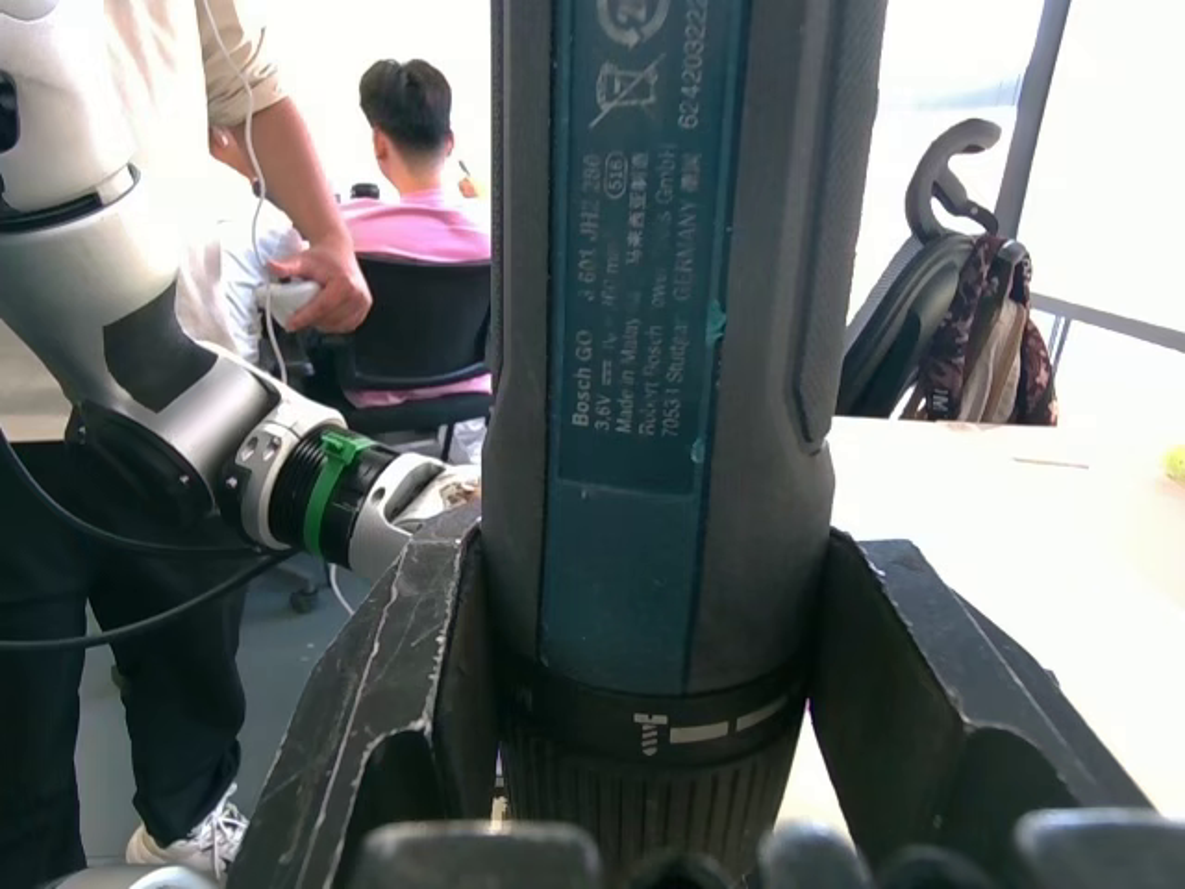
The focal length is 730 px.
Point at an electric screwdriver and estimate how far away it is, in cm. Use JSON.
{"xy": [680, 139], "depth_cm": 6.0}
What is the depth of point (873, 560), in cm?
7.4
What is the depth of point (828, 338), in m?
0.067
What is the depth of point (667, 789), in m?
0.080
